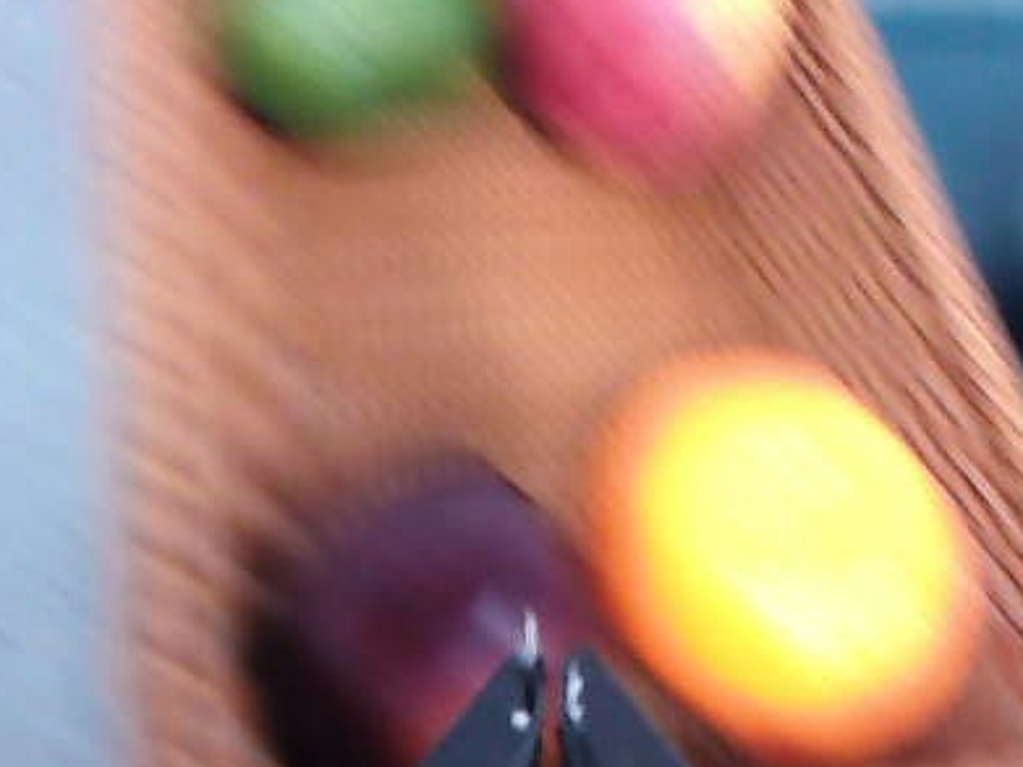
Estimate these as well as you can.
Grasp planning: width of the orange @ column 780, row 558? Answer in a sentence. A grasp on the orange @ column 780, row 558 requires a jaw opening of about 7.2 centimetres.
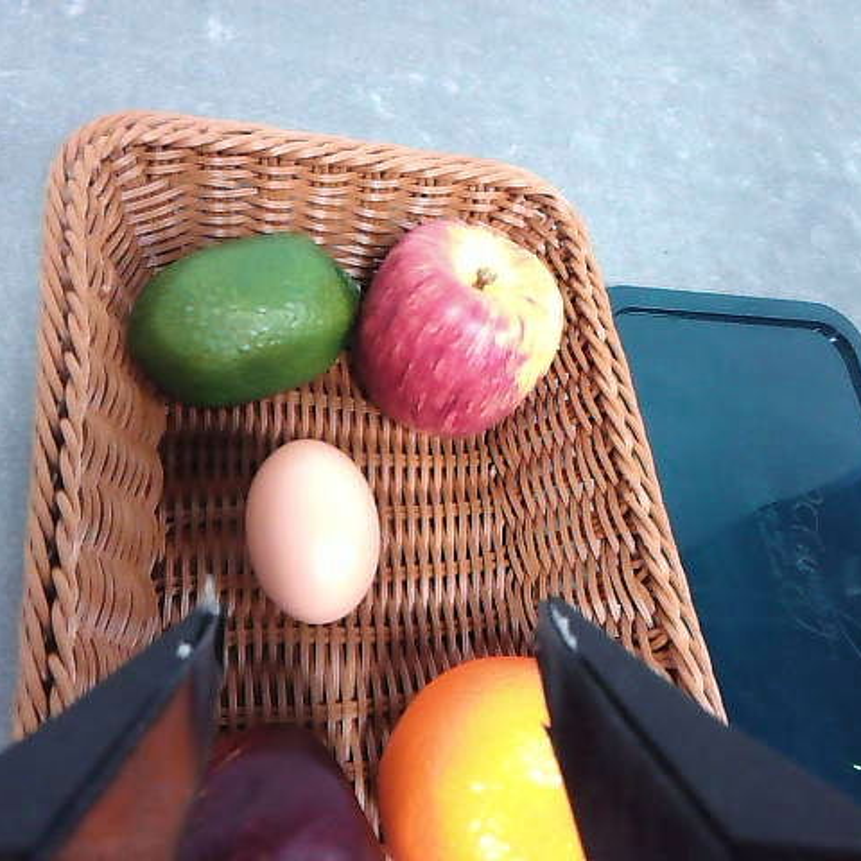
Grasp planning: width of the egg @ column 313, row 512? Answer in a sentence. A grasp on the egg @ column 313, row 512 requires a jaw opening of about 4.2 centimetres.
